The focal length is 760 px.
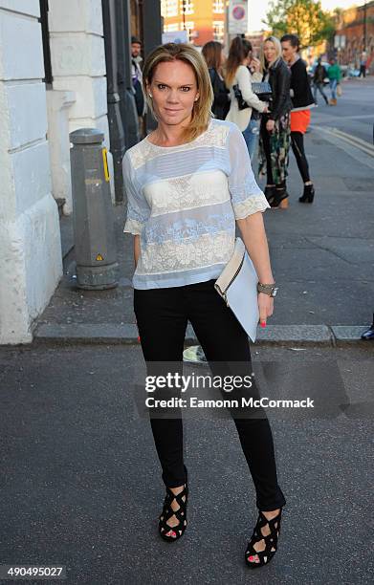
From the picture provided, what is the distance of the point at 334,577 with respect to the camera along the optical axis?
2709mm

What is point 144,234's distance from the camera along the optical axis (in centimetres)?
270

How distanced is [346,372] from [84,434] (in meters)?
1.68

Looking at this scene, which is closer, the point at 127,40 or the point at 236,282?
the point at 236,282

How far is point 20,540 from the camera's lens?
2936 mm

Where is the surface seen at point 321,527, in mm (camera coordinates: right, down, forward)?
(537, 935, 3012)

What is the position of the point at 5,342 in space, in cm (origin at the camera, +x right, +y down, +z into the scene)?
(-120, 33, 500)

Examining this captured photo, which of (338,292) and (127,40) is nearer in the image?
(338,292)

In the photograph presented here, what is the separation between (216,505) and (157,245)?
1210mm

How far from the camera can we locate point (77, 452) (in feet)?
11.9

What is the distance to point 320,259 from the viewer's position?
709cm

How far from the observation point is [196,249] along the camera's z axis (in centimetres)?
260

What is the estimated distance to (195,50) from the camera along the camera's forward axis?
2547 millimetres

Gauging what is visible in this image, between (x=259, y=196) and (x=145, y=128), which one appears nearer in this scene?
(x=259, y=196)

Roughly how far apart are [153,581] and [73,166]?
12.9ft

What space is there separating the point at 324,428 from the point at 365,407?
36 centimetres

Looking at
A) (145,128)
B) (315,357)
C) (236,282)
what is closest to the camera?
(236,282)

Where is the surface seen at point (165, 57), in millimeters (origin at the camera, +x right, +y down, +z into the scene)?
(-70, -777, 2502)

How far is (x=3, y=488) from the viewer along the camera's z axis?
332 cm

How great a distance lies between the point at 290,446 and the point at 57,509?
1.17m

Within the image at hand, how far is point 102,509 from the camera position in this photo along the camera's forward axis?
315cm

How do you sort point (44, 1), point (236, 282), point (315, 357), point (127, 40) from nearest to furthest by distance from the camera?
1. point (236, 282)
2. point (315, 357)
3. point (44, 1)
4. point (127, 40)

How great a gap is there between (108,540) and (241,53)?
697 centimetres
